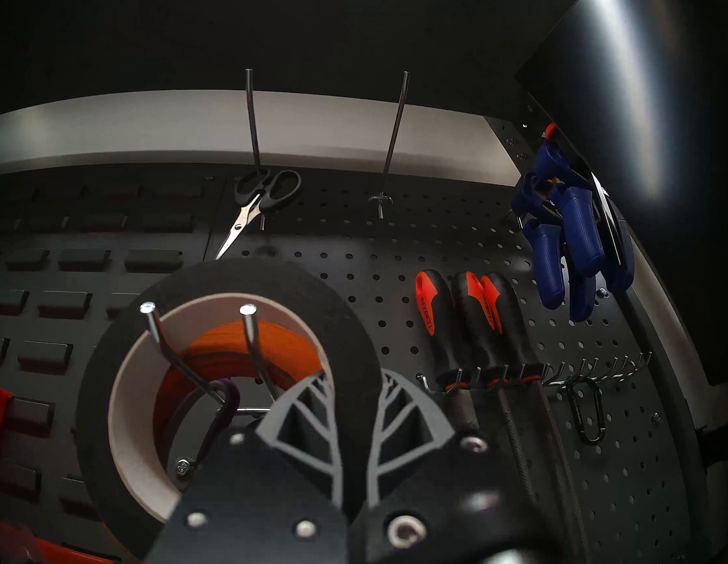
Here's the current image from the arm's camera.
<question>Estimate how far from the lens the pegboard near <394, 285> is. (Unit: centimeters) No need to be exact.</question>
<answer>31 centimetres</answer>
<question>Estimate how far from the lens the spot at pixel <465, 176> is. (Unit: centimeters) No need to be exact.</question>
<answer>65 centimetres</answer>
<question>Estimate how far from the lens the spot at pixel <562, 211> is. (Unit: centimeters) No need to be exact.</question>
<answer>27 centimetres</answer>
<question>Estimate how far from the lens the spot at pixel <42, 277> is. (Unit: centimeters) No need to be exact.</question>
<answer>25 centimetres</answer>
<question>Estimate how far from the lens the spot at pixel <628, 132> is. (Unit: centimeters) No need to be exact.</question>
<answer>22 centimetres</answer>
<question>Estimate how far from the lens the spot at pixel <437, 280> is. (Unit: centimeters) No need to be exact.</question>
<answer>28 centimetres</answer>
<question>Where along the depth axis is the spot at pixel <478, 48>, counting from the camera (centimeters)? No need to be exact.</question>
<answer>45 centimetres</answer>
